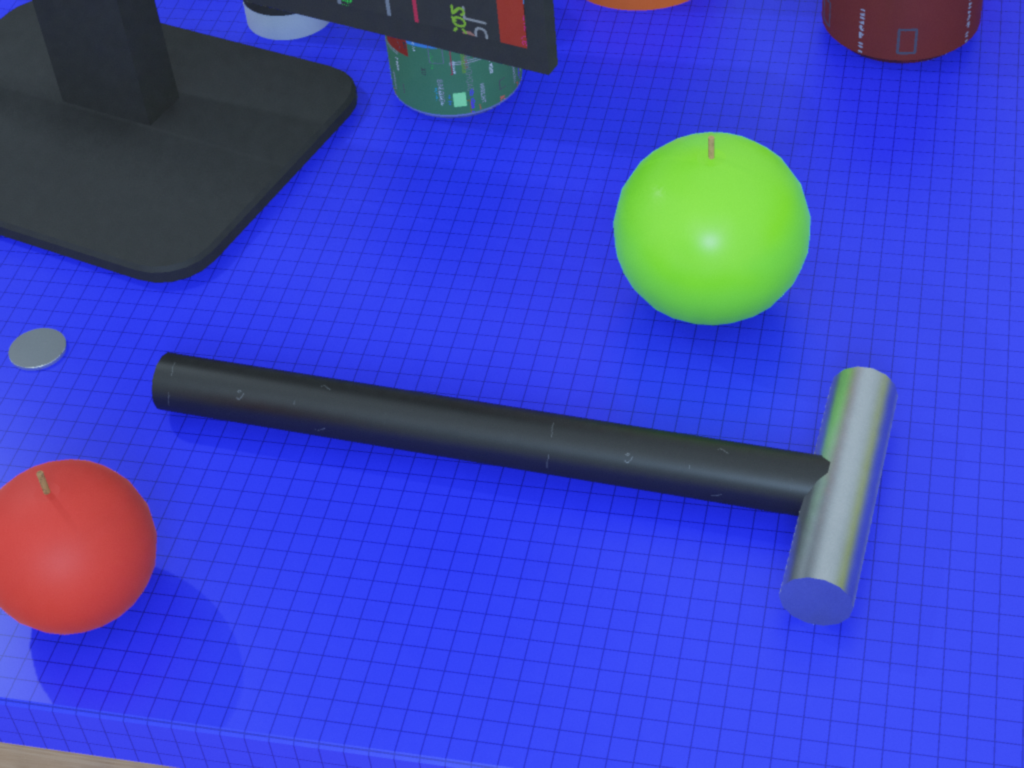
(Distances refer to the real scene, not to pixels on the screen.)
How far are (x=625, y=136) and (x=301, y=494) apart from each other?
0.263 meters

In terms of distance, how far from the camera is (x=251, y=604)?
701 mm

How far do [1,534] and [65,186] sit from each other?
0.872 feet

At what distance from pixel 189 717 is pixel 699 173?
293 millimetres

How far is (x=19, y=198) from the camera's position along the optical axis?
876 mm

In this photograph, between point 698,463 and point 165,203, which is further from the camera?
point 165,203

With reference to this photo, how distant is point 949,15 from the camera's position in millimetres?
891

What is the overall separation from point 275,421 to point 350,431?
0.033 metres

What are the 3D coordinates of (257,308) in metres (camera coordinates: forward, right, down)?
(0.822, -0.114, -0.034)

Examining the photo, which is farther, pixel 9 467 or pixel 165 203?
pixel 165 203

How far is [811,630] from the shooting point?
0.671m

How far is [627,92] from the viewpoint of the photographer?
0.915m

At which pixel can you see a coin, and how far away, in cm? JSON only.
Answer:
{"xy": [37, 349], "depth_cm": 81.1}

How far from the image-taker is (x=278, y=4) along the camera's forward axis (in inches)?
31.26

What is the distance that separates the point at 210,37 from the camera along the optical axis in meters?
0.961

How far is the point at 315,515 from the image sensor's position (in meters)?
0.731

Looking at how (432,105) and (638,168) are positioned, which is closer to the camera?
(638,168)

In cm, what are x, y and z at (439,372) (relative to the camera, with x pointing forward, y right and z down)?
(78.3, -3.1, -0.5)
